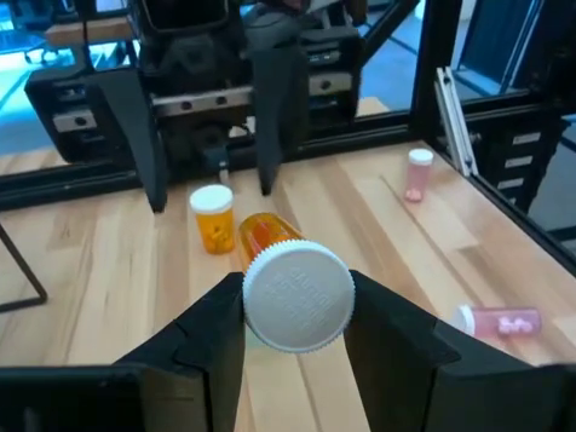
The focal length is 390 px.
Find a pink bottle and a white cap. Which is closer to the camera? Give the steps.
Pink bottle: at (419, 156), depth ≈ 46.0 cm
White cap: at (298, 282), depth ≈ 9.1 cm
Compare the depths: 9.1 < 46.0
Answer: white cap
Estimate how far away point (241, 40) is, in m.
0.214
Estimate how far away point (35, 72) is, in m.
0.208
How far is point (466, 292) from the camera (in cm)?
36.9
